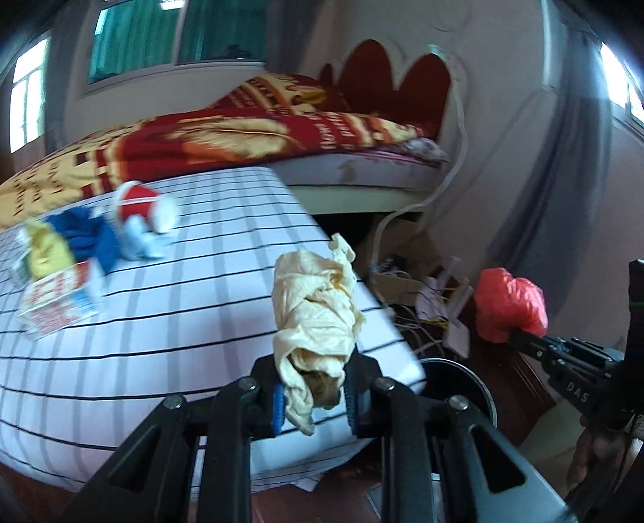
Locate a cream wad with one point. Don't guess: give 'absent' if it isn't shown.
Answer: (x=316, y=310)
